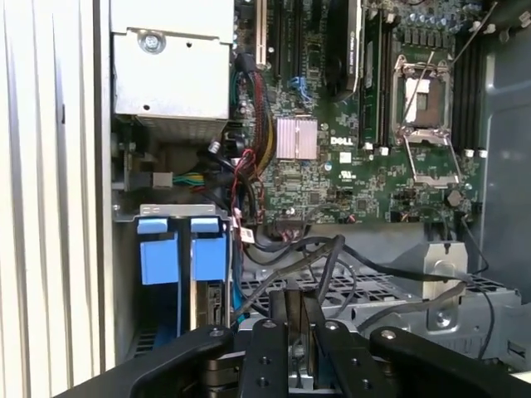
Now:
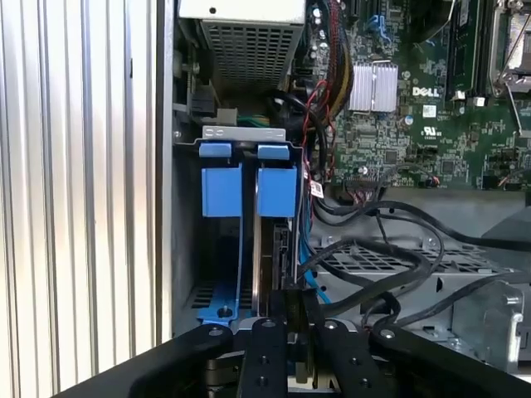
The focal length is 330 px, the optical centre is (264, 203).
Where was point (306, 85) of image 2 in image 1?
[236, 140]
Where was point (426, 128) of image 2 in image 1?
[342, 172]
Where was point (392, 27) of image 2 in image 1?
[312, 85]
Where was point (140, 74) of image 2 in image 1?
[74, 121]
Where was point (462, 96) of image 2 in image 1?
[370, 147]
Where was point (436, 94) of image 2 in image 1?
[350, 142]
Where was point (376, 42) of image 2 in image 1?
[298, 98]
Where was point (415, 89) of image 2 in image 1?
[332, 138]
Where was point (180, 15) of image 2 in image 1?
[116, 111]
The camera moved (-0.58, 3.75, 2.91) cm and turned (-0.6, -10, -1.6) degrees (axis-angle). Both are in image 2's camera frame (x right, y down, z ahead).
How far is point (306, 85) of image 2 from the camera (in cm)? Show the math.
Same point in image 1: (236, 140)
Lens distortion: small
Corrected for the turn = (236, 140) rotated by (0.6, 10, 1.6) degrees = (296, 136)
Parallax in y = 136 - 85 = 51 px
Pixels from centre = 136 - 203 = -67 px
Depth = (focal length · move down - pixels from centre · move ahead) / parallax = (330 · 3.75 - (-67) · 2.91) / 51 = (1237.5 - (-194.97)) / 51 = 1432.47 / 51 = 28.1 cm
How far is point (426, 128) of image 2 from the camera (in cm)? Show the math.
Same point in image 1: (342, 172)
Lens distortion: small
Corrected for the turn = (342, 172) rotated by (0.6, 10, 1.6) degrees = (407, 170)
Parallax in y = 170 - 128 = 42 px
Pixels from centre = 170 - 203 = -33 px
Depth = (focal length · move down - pixels from centre · move ahead) / parallax = (330 · 3.75 - (-33) · 2.91) / 42 = (1237.5 - (-96.03)) / 42 = 1333.53 / 42 = 31.8 cm
